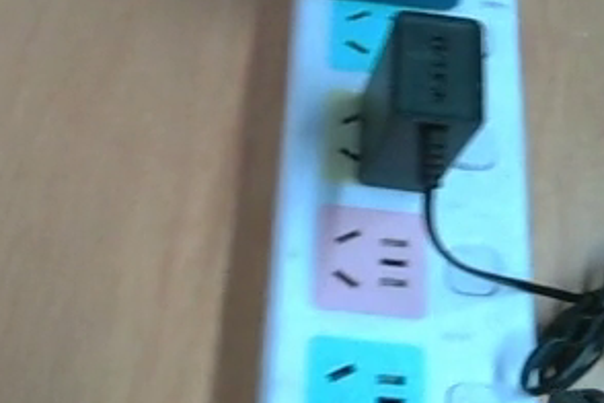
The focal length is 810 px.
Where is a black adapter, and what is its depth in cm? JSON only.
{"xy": [420, 112], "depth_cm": 21.3}
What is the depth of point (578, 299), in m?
0.250
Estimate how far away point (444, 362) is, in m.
0.232
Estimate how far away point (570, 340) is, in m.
0.235
